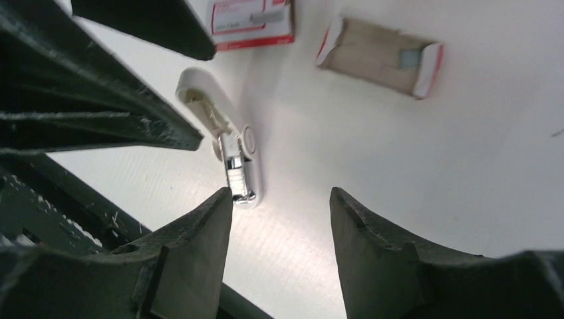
Input: How wide must the gripper open to fit around the box at (367,51)?
Output: 3.9 cm
Input: What length does the box at (367,51) have?
Output: 7.8 cm
Input: Tell me the distance from the camera to the box at (367,51).
Output: 20.2 cm
